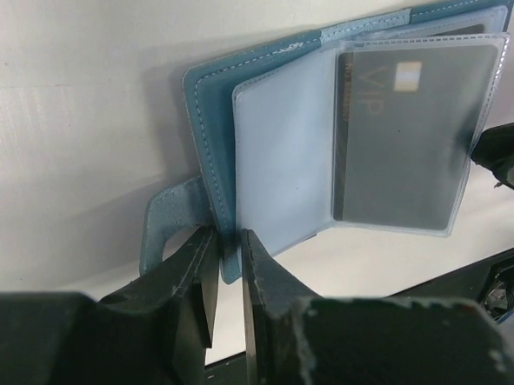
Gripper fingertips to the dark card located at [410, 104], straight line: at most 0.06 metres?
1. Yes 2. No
2
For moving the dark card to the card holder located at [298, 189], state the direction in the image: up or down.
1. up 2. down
2
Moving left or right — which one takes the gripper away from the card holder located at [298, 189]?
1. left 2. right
1
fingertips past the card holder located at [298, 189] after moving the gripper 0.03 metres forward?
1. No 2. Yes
2
